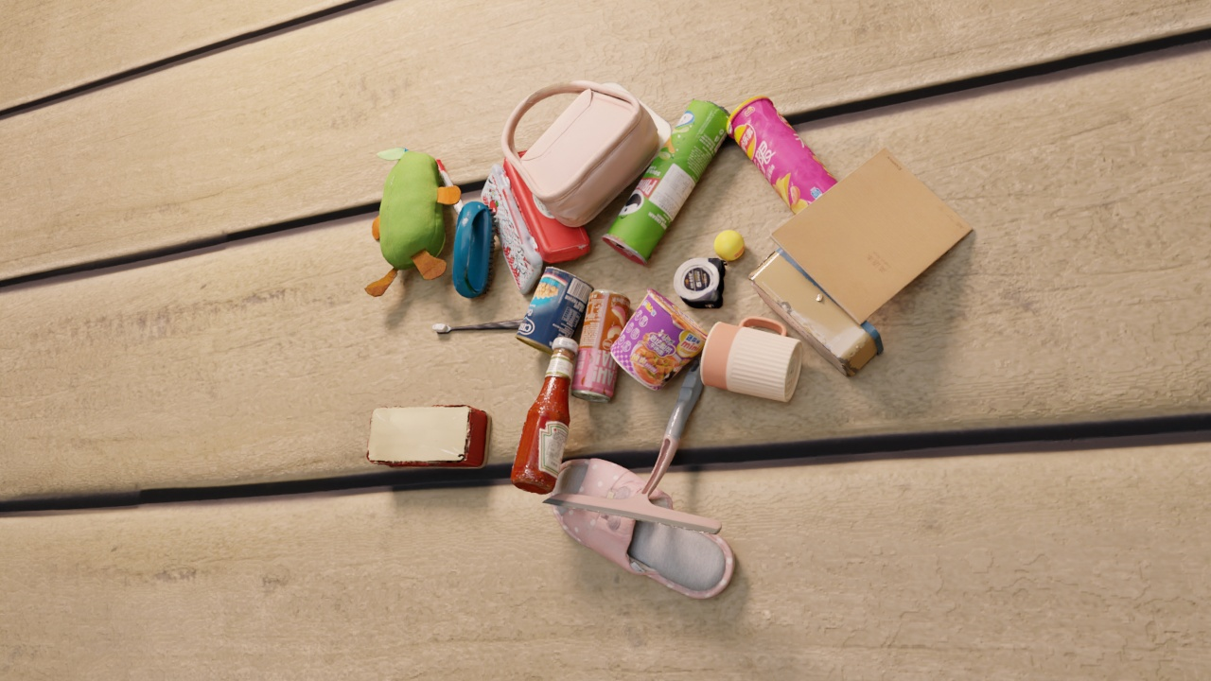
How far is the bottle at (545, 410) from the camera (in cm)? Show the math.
Edge pixels: (571, 338), (529, 492)
Actual size across the line of sight ≈ 20.6 cm
Apparent size = sqrt((571 - 529)^2 + (492 - 338)^2) = 160 px
Focal length ≈ 870 px
Depth = focal length * actual size / apparent size = 870 * 20.6 / 160 = 112.0 cm
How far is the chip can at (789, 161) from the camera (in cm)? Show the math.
Edge pixels: (739, 105), (816, 198)
Actual size across the line of sight ≈ 15.8 cm
Apparent size = sqrt((816 - 739)^2 + (198 - 105)^2) = 121 px
Depth = focal length * actual size / apparent size = 870 * 15.8 / 121 = 113.6 cm
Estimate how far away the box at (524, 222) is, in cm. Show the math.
Edge pixels: (495, 164), (562, 262)
Actual size across the line of sight ≈ 17.6 cm
Apparent size = sqrt((562 - 495)^2 + (262 - 164)^2) = 119 px
Depth = focal length * actual size / apparent size = 870 * 17.6 / 119 = 128.7 cm
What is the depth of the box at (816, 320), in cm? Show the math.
Edge pixels: (757, 267), (869, 360)
Actual size across the line of sight ≈ 17.8 cm
Apparent size = sqrt((869 - 757)^2 + (360 - 267)^2) = 146 px
Depth = focal length * actual size / apparent size = 870 * 17.8 / 146 = 106.1 cm
